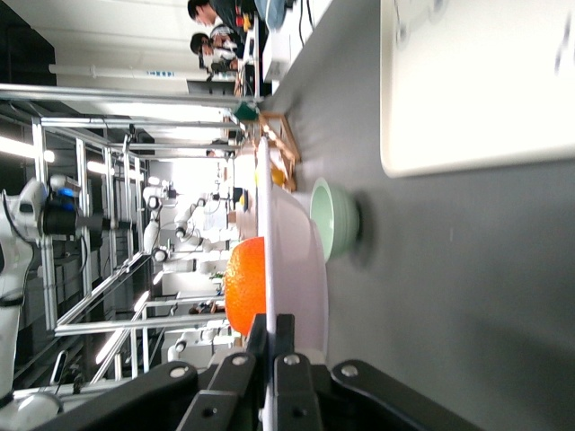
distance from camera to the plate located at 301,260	18.3 cm
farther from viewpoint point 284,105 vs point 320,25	point 284,105
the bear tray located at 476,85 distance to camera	29.7 cm
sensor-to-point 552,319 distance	23.8 cm
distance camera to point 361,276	55.7 cm
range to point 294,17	106.6 cm
